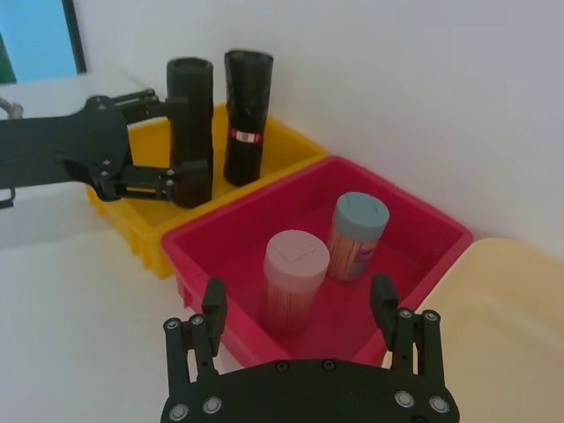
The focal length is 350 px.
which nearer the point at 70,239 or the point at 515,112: point at 515,112
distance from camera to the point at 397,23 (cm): 31.4
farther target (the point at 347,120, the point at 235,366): point at 347,120
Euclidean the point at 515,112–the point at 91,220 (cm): 41.5
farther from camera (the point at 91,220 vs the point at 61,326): point at 91,220
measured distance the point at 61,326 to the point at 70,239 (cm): 9.6
